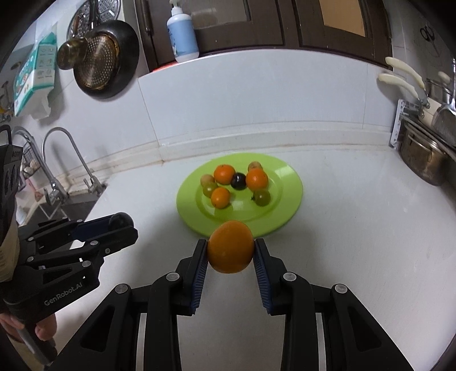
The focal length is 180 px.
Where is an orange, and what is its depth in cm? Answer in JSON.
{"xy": [230, 245], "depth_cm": 10.1}
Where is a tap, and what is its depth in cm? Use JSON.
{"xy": [97, 188], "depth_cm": 42.0}
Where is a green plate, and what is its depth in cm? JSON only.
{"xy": [197, 210], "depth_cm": 28.3}
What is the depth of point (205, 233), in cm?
23.8
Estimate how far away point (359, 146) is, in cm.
38.3
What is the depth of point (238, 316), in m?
0.164
